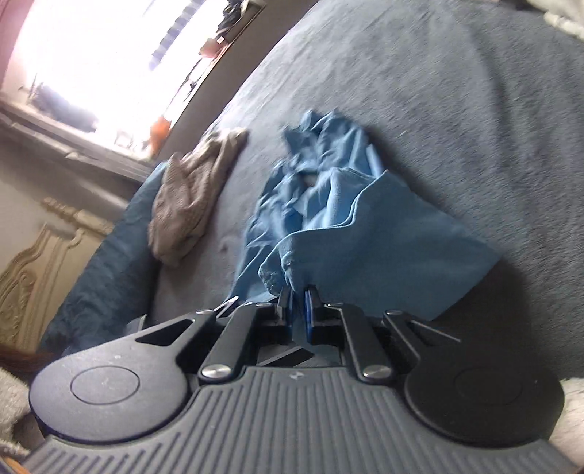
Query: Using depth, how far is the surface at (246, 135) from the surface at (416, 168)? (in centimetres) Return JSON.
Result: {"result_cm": 55.0}
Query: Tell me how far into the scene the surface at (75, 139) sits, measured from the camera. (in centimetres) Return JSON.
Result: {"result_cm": 141.0}
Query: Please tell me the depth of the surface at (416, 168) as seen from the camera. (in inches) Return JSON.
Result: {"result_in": 10.6}
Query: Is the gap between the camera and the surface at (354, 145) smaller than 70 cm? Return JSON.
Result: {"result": true}
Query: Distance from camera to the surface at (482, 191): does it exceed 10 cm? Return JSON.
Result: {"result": true}
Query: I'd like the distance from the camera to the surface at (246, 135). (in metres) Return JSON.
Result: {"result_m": 0.712}
